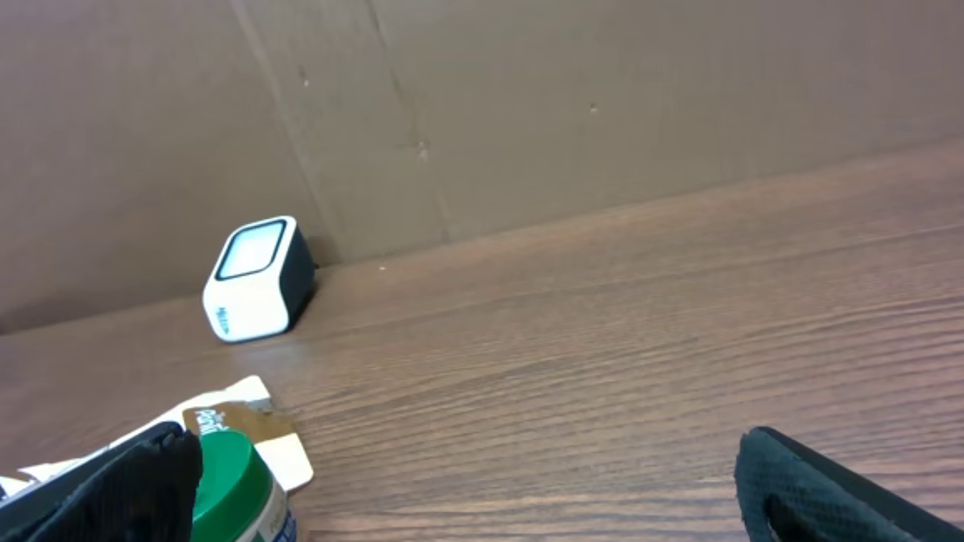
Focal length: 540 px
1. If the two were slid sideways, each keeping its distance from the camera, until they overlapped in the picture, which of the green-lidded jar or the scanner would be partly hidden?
the scanner
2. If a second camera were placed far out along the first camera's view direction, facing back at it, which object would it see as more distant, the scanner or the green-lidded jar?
the green-lidded jar
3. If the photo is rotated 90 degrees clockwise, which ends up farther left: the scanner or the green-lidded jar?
the green-lidded jar
